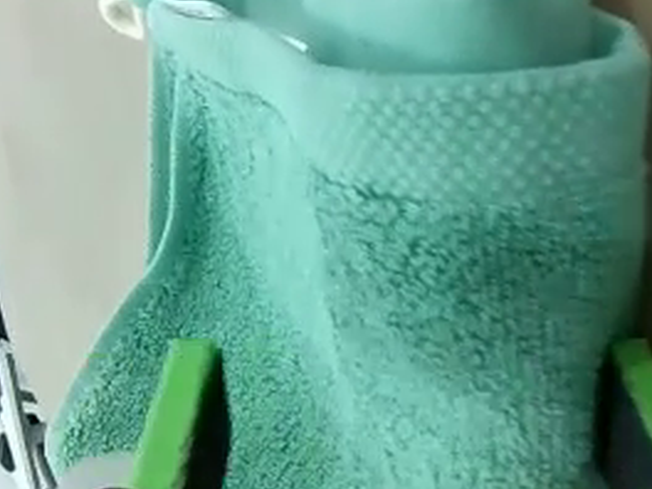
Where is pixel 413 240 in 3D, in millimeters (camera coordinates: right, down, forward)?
(12, 0, 122)

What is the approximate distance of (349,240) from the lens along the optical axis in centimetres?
12.9

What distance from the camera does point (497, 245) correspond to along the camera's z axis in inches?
4.68

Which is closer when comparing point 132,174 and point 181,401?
point 181,401

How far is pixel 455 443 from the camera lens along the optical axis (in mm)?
136

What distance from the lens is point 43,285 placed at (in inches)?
23.29

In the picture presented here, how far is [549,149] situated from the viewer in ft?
0.37

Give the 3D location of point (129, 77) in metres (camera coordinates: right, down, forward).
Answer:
(-0.079, -0.065, 0.346)

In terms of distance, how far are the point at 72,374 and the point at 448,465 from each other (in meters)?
0.48

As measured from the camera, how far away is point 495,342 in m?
0.13

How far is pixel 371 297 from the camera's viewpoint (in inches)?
5.13

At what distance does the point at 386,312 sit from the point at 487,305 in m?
0.01

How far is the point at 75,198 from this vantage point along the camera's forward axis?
1.524ft

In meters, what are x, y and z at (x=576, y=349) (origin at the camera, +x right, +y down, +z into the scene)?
(0.036, 0.016, 0.126)

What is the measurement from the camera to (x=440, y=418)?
13.5cm

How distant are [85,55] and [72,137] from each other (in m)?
0.06

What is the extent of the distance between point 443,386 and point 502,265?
0.02 metres

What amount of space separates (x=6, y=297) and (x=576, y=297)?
28.33 inches

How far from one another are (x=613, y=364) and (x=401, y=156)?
1.81 inches
